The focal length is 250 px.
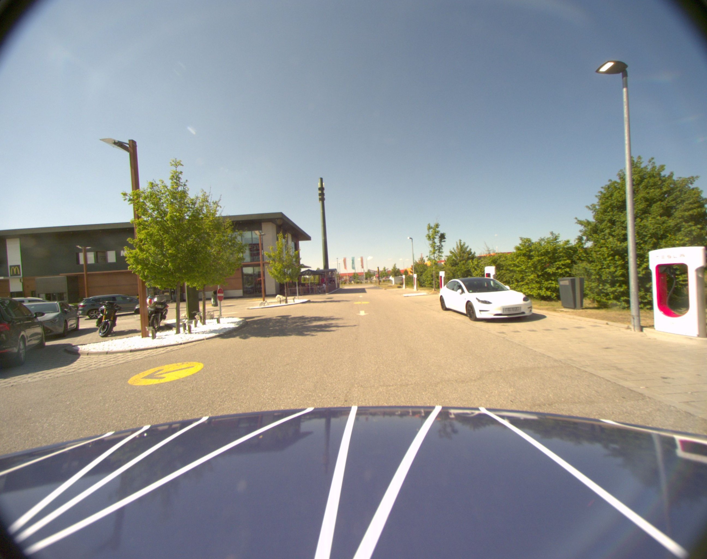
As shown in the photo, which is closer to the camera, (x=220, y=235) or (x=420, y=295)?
(x=220, y=235)

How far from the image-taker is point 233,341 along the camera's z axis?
7.15 meters

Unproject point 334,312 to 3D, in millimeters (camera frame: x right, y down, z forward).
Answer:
(-1037, 1547, 12866)

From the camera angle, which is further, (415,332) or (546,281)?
(546,281)

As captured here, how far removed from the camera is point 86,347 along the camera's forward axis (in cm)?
780

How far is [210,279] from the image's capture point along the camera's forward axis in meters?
8.14

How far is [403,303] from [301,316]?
22.6 feet

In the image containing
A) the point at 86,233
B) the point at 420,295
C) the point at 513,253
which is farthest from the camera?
the point at 86,233

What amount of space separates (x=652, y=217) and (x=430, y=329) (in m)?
9.54

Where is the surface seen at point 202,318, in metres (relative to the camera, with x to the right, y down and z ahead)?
(-5.61, 1.32, 9.16)

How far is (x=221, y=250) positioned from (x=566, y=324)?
11.6m

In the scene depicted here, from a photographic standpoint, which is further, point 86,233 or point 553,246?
point 86,233

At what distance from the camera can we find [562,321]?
25.7ft

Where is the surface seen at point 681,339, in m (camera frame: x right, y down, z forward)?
(6.30, 1.09, 4.78)

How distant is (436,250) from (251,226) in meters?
21.0

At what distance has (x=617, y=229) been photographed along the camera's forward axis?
1005 cm

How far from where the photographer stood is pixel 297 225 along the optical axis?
111ft

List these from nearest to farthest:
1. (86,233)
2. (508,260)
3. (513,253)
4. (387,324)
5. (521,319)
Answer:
(521,319) → (387,324) → (508,260) → (513,253) → (86,233)

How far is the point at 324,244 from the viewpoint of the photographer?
44.5 metres

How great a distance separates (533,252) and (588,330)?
6.86 meters

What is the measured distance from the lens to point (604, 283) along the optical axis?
8.12m

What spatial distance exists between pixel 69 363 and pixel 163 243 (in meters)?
3.54

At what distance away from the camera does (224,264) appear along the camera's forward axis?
953 cm
